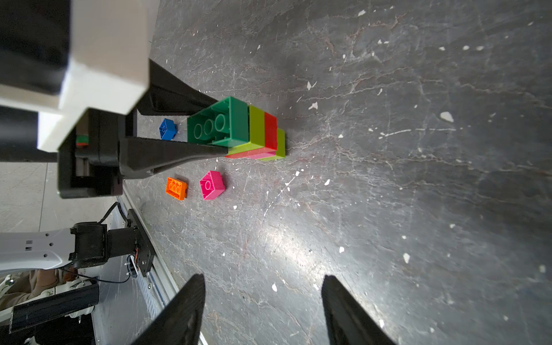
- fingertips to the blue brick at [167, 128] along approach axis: 13.3 in.
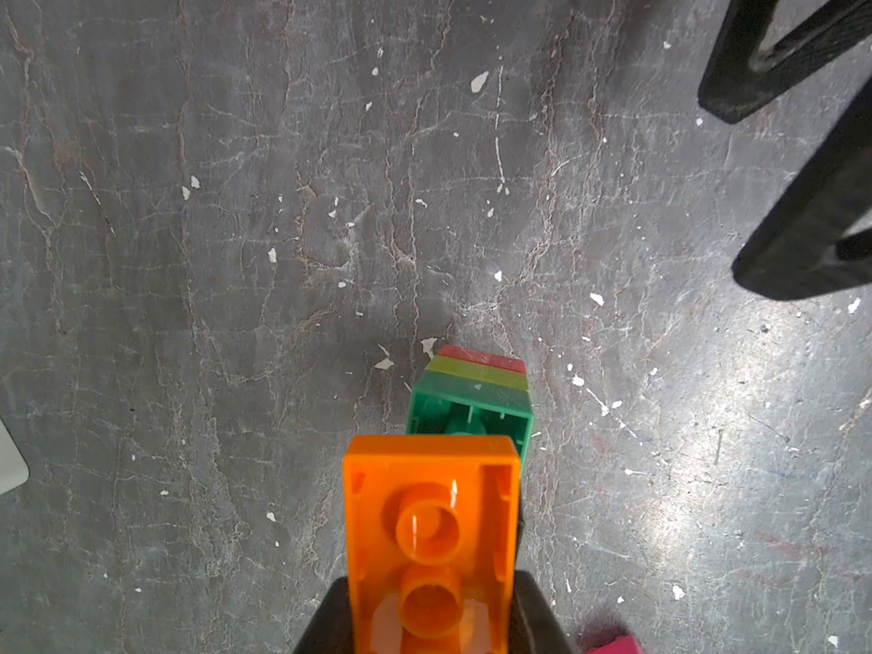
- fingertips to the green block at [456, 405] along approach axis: 1.4 in.
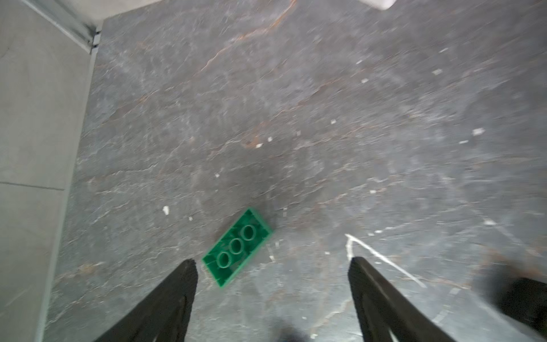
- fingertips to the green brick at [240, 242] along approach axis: 2.6 in.
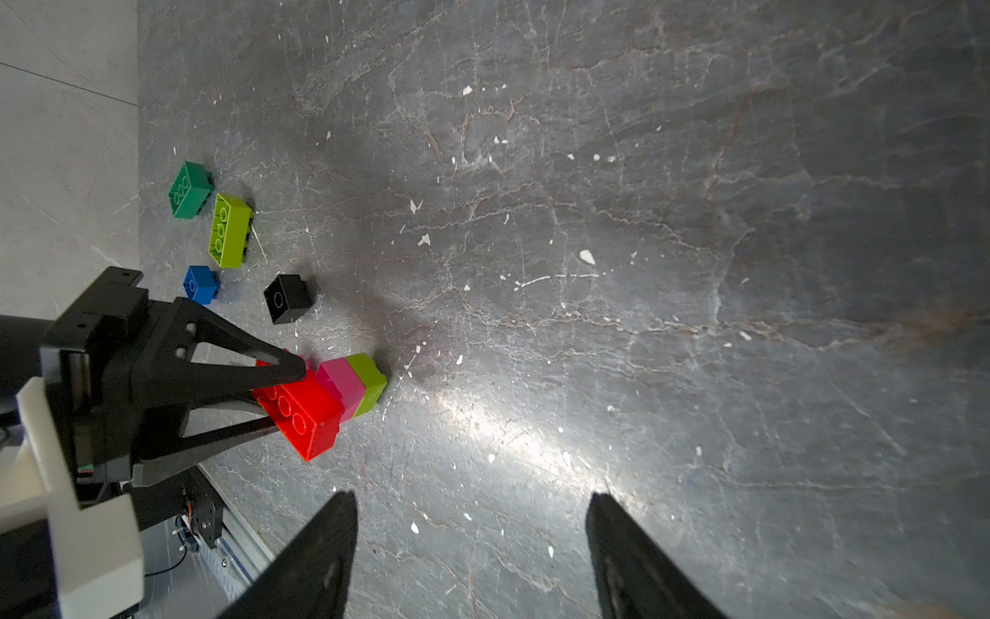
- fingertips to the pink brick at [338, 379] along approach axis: 5.2 in.
